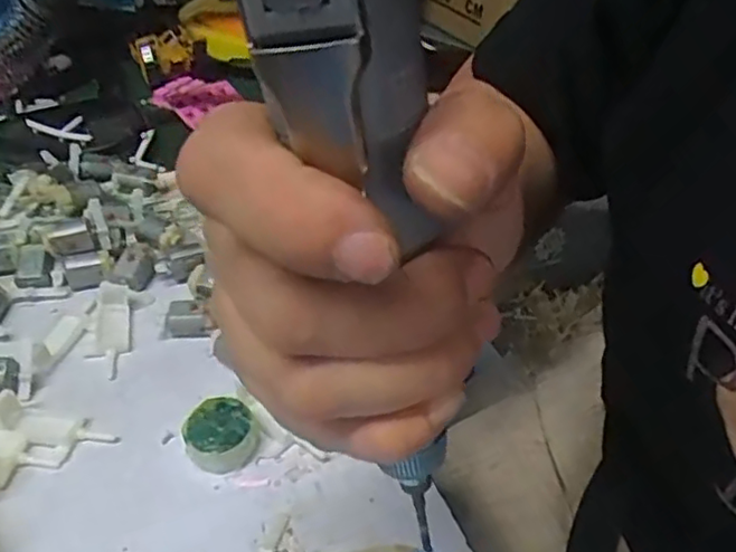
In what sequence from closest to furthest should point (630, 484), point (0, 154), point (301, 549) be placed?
point (301, 549) < point (630, 484) < point (0, 154)

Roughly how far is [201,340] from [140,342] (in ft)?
0.111

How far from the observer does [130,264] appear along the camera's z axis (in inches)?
16.41

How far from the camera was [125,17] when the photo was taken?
2.467 feet

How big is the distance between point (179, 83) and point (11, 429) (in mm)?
381

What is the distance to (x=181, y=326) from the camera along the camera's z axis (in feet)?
1.275

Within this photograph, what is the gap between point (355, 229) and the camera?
0.123 metres

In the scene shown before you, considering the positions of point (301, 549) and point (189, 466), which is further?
point (189, 466)

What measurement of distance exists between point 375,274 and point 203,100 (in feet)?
1.665

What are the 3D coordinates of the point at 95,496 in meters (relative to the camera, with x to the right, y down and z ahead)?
(-0.122, 0.099, 0.312)

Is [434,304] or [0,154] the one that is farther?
[0,154]

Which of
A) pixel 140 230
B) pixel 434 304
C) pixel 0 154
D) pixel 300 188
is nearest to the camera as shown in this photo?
pixel 300 188

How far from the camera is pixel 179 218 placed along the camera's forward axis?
18.56 inches

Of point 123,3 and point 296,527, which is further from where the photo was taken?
point 123,3

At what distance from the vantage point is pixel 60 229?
41.1cm

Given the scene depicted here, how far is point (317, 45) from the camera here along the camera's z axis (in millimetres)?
114

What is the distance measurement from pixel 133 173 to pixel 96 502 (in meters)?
0.237

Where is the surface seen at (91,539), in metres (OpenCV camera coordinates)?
(-0.118, 0.112, 0.297)

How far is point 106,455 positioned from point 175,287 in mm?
123

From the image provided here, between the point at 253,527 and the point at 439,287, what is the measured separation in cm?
20.1

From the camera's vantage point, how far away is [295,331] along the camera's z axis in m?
0.141

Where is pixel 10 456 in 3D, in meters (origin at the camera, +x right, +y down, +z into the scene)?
(-0.165, 0.083, 0.321)

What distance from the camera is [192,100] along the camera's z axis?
58.1 cm
